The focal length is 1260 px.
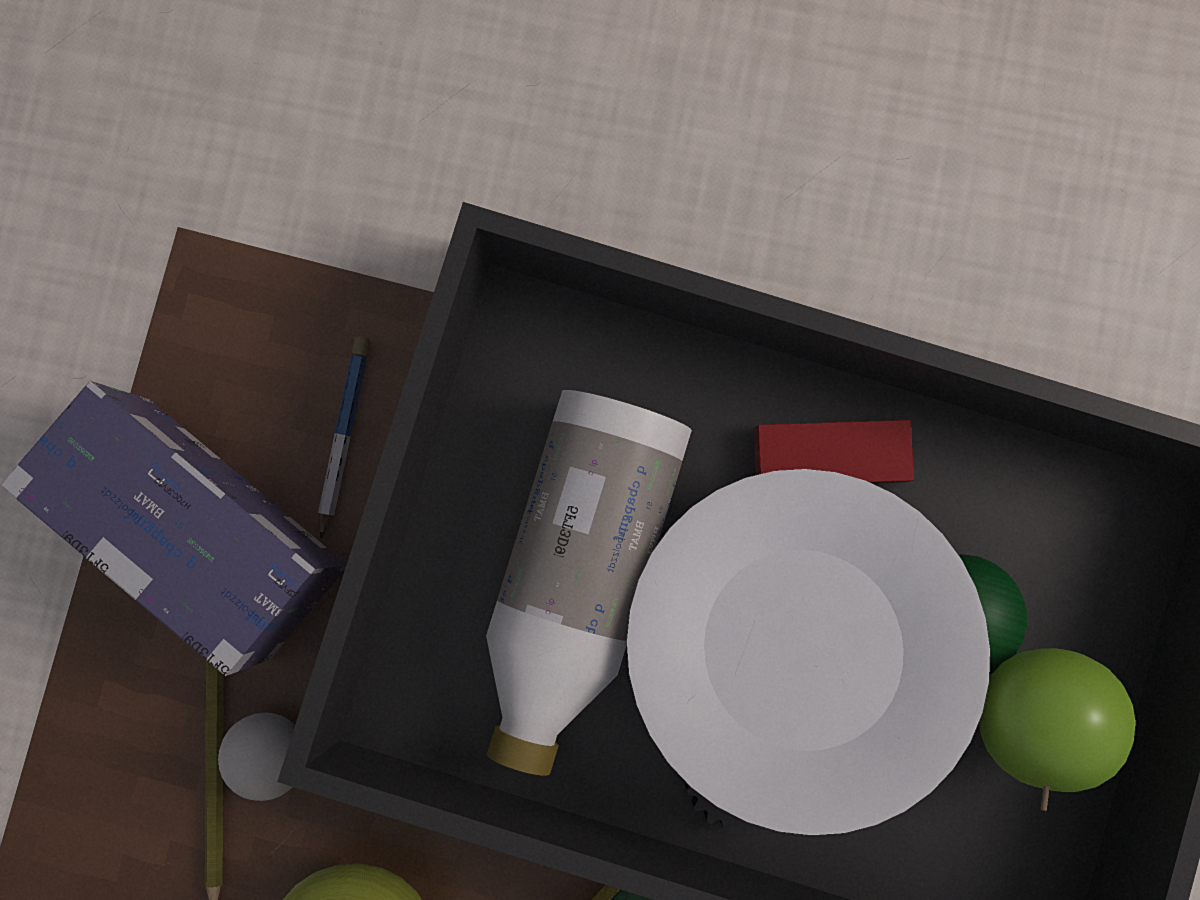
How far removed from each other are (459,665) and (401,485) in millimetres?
102

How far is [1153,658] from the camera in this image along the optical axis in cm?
60.4

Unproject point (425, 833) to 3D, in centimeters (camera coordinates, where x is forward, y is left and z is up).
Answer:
(60.2, 8.3, -18.3)

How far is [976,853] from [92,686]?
1.414ft

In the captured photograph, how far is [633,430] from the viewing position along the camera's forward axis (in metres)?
0.551

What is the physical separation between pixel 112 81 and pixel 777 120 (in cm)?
33.3

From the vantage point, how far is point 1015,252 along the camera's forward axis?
2.048ft

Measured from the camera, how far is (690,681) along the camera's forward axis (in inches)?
21.64

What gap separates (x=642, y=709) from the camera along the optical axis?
0.539 m

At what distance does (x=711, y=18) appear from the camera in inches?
24.90

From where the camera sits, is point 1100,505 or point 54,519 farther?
point 1100,505

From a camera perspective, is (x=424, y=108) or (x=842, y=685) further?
(x=424, y=108)

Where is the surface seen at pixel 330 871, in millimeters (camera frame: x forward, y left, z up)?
(560, 120, -188)

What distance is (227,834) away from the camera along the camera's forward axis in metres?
0.602

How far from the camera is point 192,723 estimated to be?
0.605 m

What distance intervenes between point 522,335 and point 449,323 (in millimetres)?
70

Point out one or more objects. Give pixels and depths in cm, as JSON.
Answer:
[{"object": "pencil", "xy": [343, 431], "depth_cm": 60.8}, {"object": "box", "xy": [174, 527], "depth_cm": 53.8}]

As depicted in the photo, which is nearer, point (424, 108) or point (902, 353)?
point (902, 353)
